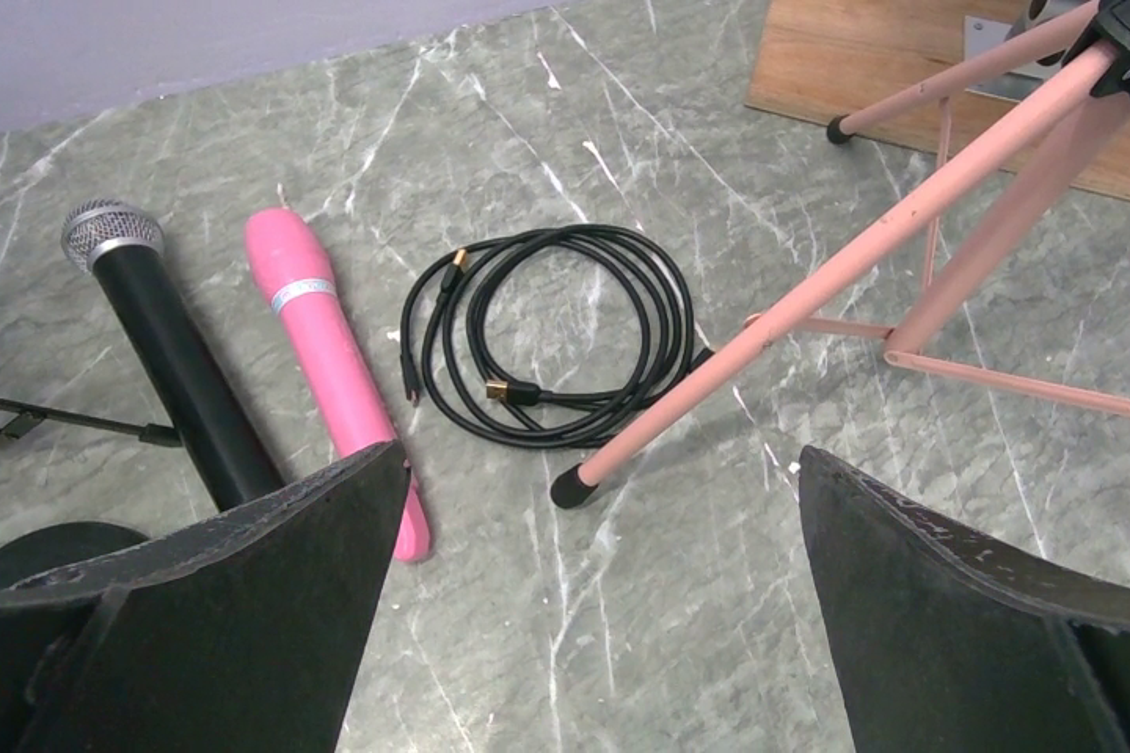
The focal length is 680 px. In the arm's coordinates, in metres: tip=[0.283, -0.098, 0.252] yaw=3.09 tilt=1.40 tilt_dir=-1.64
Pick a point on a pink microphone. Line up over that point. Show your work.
Pink microphone: pixel (325, 361)
Where the gripper would land: (586, 634)
Error right in the image ≈ -0.153 m
Error up in the image ≈ 0.137 m
Image right, in the arm's axes = (cos(yaw), sin(yaw)) = (cos(3.09), sin(3.09)) = (-0.999, 0.052)
Image up, in the arm's axes = (-sin(yaw), cos(yaw)) = (-0.052, -0.999)
Move = error right · image right + error up · image up = -0.153 · (-0.999, 0.052) + 0.137 · (-0.052, -0.999) = (0.146, -0.145) m
New position = tip + move = (0.283, -0.098) + (0.146, -0.145) = (0.429, -0.243) m
Distance to move = √(0.146² + (-0.145)²) = 0.206 m
Lined up to begin with (within 0.02 m)? 0.206 ≥ 0.02, so no
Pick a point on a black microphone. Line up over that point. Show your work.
Black microphone: pixel (184, 369)
Where the gripper would land: (586, 634)
Error right in the image ≈ -0.229 m
Error up in the image ≈ 0.128 m
Image right, in the arm's axes = (cos(yaw), sin(yaw)) = (cos(3.09), sin(3.09)) = (-0.999, 0.052)
Image up, in the arm's axes = (-sin(yaw), cos(yaw)) = (-0.052, -0.999)
Move = error right · image right + error up · image up = -0.229 · (-0.999, 0.052) + 0.128 · (-0.052, -0.999) = (0.222, -0.140) m
New position = tip + move = (0.283, -0.098) + (0.222, -0.140) = (0.505, -0.238) m
Distance to move = √(0.222² + (-0.140)²) = 0.262 m
Lined up to begin with (within 0.02 m)? 0.262 ≥ 0.02, so no
